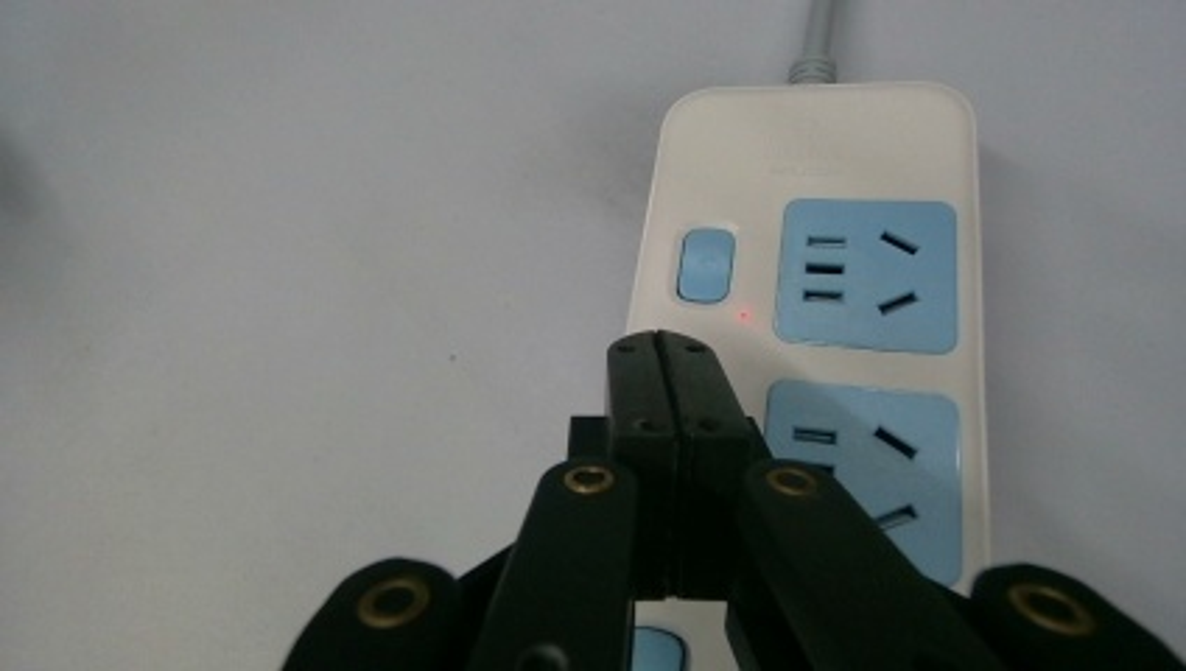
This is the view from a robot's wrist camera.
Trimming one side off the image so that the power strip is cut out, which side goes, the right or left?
right
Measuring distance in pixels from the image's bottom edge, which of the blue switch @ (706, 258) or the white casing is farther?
the white casing
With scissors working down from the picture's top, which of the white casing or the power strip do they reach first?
the white casing
